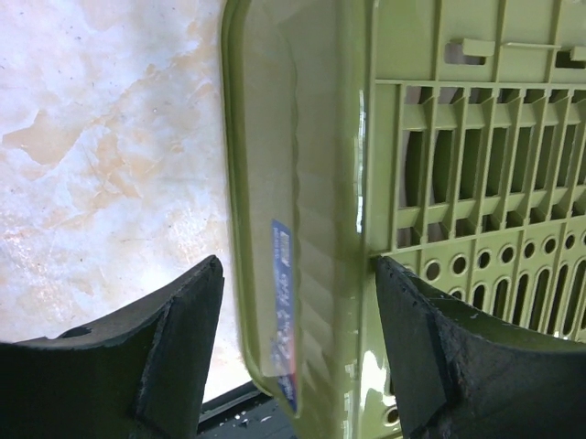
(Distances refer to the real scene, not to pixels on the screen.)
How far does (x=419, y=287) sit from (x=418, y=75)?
82 millimetres

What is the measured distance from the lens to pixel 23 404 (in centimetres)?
4.9

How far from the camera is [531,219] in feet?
0.629

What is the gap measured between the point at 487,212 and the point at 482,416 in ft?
0.431

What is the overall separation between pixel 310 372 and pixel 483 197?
0.398 feet

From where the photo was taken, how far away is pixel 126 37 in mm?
222

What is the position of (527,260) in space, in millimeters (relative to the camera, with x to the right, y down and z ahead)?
(126, 22, 193)

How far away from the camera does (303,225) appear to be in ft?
0.547

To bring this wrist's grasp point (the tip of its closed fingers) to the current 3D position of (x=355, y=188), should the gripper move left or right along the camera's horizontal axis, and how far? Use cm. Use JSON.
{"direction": "right", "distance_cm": 2.1}

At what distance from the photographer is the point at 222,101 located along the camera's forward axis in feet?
0.831

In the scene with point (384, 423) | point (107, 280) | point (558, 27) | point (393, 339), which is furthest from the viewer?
point (107, 280)

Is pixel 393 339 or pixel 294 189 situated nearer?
pixel 393 339

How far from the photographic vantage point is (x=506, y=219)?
0.608 feet

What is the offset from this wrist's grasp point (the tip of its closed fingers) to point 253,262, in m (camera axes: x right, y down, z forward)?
(-0.033, 0.012, 0.110)

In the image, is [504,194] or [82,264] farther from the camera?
[82,264]

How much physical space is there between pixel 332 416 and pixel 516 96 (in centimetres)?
17.1

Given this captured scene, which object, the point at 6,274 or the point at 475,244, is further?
the point at 6,274

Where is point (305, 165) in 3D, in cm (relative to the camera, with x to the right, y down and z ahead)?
(0.3, -2.4, 15.8)

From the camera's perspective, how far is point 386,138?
0.138 metres

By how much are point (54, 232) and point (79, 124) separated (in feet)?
0.242

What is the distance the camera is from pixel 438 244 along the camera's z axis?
16.3 centimetres

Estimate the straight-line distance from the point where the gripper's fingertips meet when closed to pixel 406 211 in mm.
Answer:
51

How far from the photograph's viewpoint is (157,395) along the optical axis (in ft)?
0.273

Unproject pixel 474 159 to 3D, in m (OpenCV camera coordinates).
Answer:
(0.081, -0.028, 0.163)

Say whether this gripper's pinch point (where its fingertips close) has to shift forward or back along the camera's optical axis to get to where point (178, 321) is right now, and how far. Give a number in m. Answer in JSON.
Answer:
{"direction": "back", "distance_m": 0.052}

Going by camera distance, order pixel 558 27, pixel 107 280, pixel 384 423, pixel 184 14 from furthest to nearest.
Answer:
pixel 107 280, pixel 184 14, pixel 384 423, pixel 558 27

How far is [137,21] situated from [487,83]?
0.675 ft
